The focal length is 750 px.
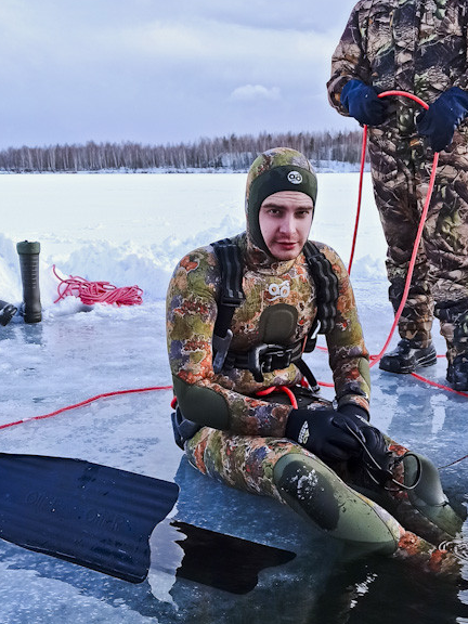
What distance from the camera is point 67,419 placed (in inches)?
130

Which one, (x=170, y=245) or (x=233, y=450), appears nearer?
(x=233, y=450)

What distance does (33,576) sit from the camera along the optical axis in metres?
2.05

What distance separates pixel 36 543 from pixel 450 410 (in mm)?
1991

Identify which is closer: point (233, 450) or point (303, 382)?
point (233, 450)

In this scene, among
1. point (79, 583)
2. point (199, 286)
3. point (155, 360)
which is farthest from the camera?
point (155, 360)

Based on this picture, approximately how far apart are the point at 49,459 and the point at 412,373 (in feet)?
7.19

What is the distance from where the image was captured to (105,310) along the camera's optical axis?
5515mm

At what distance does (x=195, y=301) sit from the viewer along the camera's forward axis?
2381 mm

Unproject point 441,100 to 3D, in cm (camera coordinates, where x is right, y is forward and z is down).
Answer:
(93, 328, -95)

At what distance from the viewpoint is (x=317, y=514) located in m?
1.98

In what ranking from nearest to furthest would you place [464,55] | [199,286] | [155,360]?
[199,286] < [464,55] < [155,360]

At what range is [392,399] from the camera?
357 cm

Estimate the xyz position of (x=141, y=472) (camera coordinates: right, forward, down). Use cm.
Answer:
(-33, 272, 58)

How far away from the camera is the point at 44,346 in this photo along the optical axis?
4.63 meters

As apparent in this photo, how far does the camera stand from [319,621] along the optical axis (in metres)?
1.77

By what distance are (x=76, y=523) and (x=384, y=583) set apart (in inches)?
35.6

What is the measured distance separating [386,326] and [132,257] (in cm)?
246

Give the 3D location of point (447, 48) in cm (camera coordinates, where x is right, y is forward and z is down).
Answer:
(103, 351, -127)

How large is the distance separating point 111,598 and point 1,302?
358 cm

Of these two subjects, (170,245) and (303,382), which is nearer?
(303,382)

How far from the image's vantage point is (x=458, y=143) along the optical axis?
3.58 m

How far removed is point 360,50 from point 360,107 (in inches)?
16.9
